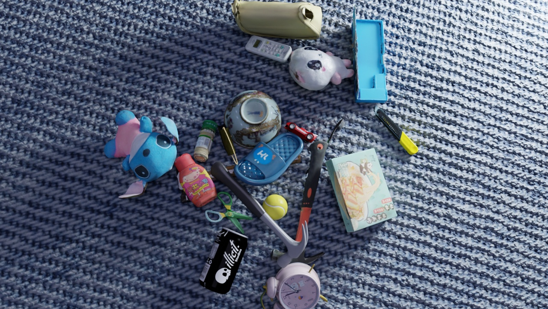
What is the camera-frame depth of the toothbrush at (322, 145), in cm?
108.1
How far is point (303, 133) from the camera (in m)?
1.054
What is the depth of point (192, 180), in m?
0.958
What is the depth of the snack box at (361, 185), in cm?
104.0
